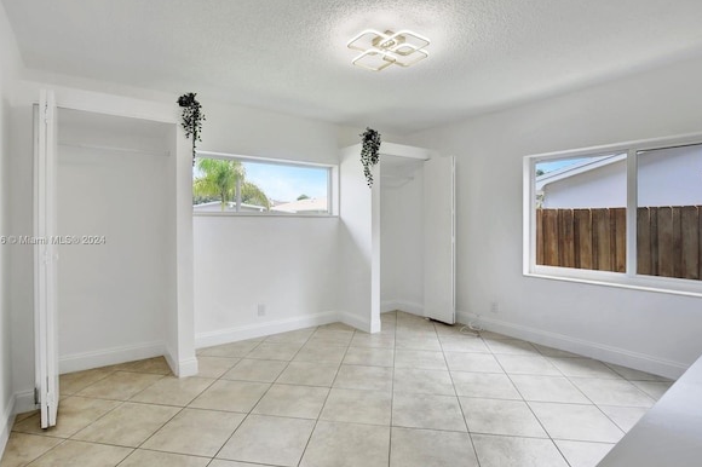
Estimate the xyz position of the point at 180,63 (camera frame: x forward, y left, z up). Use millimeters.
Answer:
(2960, 1360, 1354)

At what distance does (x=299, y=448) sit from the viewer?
213 cm

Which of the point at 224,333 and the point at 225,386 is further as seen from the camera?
the point at 224,333

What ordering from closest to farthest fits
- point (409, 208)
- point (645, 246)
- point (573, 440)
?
point (573, 440)
point (645, 246)
point (409, 208)

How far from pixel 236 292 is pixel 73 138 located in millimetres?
2027

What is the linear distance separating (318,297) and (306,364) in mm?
1337

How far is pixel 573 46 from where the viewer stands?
2.81 meters

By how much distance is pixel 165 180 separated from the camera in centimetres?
350

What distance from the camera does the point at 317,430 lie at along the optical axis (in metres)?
2.31

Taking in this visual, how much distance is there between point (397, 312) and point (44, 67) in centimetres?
465

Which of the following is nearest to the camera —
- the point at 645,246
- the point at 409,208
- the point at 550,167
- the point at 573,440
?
the point at 573,440

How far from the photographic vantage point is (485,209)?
4526 mm

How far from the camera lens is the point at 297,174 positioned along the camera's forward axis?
15.0 ft

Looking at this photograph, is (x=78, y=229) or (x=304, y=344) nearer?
(x=78, y=229)

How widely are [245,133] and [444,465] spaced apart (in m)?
3.51

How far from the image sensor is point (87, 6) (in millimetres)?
2219

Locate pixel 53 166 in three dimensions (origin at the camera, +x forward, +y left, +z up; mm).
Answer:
(2241, 1830, 412)

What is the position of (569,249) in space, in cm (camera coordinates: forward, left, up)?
(401, -229, -18)

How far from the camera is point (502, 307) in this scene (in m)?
4.35

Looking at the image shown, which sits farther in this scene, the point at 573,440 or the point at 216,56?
the point at 216,56

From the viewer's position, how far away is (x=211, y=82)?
3349mm

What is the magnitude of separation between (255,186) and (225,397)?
2293 mm

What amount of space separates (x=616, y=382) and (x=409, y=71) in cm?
304
